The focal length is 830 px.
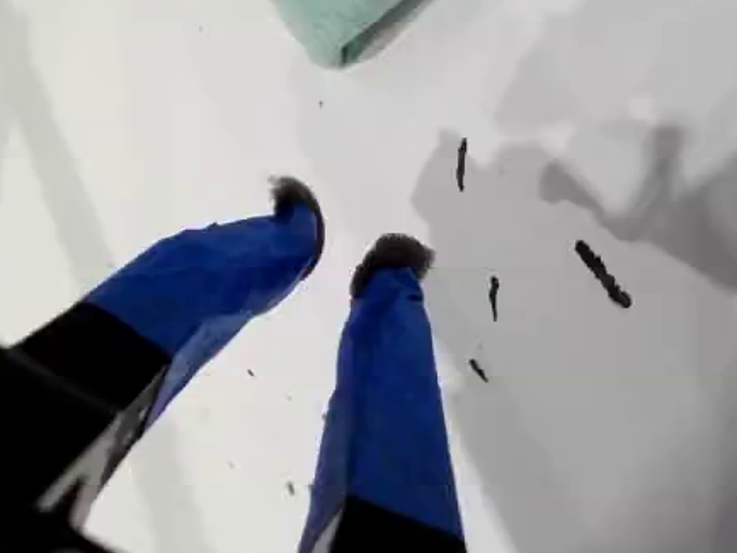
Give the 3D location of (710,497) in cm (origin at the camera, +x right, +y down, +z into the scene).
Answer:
(5.7, 3.7, 13.8)

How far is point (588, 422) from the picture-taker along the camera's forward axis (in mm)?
152

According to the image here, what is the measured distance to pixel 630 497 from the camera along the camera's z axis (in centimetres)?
14.8

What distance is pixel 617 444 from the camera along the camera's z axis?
5.84 inches

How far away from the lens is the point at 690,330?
0.136m

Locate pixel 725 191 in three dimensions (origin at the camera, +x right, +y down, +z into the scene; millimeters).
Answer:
(54, -13, 128)

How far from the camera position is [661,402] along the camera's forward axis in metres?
0.141

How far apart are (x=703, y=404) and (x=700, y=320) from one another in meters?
0.014

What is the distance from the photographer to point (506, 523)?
0.168 m

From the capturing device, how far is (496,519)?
0.170 metres

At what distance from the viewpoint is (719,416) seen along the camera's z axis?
0.135 m

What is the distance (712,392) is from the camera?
0.135 meters

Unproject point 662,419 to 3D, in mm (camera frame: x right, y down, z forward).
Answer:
(50, 24, 141)

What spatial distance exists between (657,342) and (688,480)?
0.079 ft
